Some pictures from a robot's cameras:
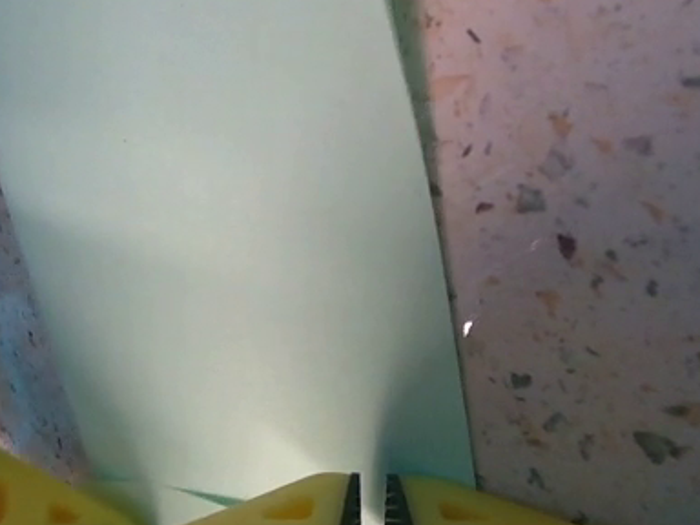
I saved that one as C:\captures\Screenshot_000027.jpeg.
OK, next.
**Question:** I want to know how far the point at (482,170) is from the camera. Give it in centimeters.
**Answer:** About 7.3 cm.

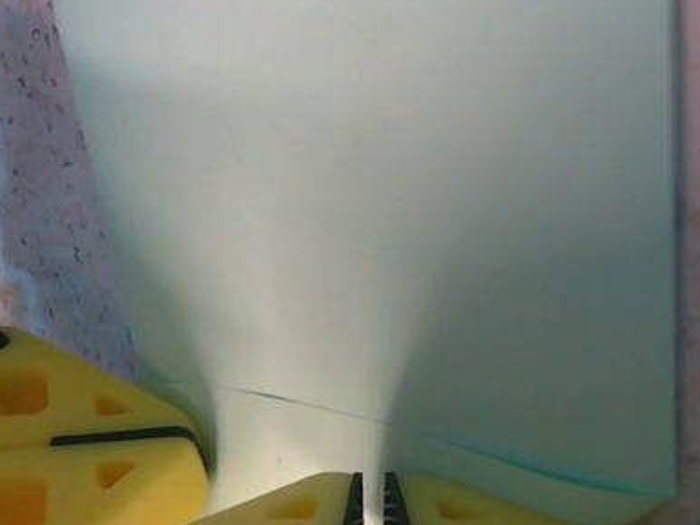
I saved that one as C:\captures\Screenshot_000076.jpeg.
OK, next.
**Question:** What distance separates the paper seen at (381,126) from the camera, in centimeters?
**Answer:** About 8.1 cm.

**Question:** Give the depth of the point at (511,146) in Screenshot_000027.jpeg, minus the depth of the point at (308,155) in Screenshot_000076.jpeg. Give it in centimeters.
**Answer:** -2.1 cm.

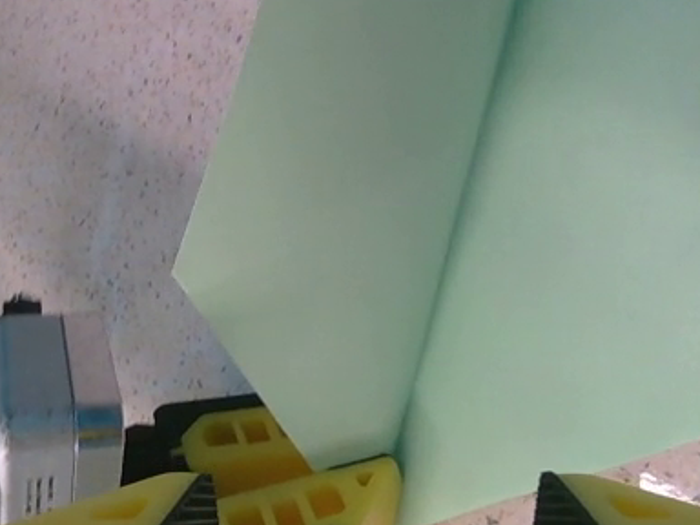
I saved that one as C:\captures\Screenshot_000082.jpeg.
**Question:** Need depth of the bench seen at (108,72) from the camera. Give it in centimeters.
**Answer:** About 35.6 cm.

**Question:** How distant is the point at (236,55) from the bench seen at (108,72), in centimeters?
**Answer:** About 10.6 cm.

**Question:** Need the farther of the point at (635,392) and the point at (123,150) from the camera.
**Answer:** The point at (123,150).

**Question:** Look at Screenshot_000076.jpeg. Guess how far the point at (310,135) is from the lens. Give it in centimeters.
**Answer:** About 8.9 cm.

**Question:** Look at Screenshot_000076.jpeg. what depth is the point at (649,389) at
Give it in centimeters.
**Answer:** About 6.7 cm.

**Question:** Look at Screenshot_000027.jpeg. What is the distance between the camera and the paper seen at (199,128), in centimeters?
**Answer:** About 10.0 cm.

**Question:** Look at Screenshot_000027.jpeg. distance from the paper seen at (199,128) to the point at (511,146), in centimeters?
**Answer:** About 4.9 cm.

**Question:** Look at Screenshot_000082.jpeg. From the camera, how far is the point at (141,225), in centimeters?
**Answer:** About 33.8 cm.

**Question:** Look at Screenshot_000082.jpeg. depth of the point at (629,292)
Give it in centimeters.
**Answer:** About 17.6 cm.

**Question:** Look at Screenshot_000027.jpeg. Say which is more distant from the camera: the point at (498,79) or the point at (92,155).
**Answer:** The point at (92,155).

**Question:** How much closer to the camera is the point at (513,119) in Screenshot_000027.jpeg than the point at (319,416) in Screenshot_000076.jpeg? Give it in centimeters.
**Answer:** 3.4 cm.

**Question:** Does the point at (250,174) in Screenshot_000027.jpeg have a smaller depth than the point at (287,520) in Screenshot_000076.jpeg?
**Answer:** No.

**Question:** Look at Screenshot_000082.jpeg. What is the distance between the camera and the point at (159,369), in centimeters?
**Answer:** About 33.1 cm.

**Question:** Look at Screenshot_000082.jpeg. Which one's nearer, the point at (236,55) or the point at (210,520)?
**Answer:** The point at (210,520).

